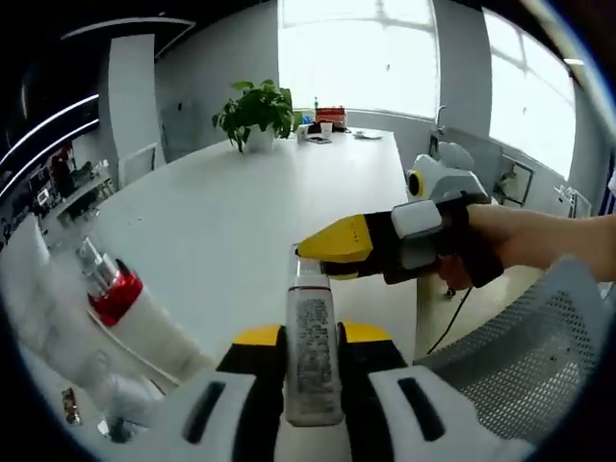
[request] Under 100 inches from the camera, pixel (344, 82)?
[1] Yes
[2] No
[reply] [1] Yes
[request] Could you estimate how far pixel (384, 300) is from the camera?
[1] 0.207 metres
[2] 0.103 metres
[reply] [1] 0.207 metres
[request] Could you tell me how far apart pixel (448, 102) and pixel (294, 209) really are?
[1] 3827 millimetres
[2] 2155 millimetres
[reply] [2] 2155 millimetres
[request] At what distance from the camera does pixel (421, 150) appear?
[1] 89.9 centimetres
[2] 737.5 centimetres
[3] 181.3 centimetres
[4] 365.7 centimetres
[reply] [3] 181.3 centimetres
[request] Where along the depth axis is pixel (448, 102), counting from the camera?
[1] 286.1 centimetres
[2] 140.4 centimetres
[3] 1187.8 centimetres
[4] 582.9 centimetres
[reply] [2] 140.4 centimetres
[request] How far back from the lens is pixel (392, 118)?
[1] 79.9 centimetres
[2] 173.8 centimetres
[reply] [2] 173.8 centimetres
